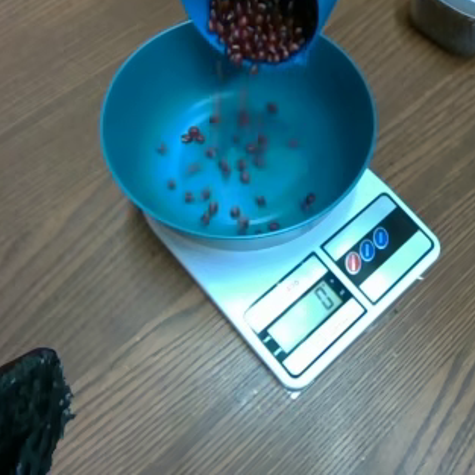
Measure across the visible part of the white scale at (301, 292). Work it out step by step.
True size ~ 15.0 cm
Edges: (220, 310), (373, 176)
Size in the image = sqrt((373 - 220)**2 + (310 - 176)**2) = 203 px
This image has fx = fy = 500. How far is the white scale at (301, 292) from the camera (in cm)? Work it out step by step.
Distance = focal length * true size / size in the image = 500 * 15.0 / 203 = 36.9 cm
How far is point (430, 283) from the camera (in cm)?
36.6
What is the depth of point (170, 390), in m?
0.32
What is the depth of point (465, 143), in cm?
42.5
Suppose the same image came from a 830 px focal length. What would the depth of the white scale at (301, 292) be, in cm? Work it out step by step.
Distance = focal length * true size / size in the image = 830 * 15.0 / 203 = 61.3 cm
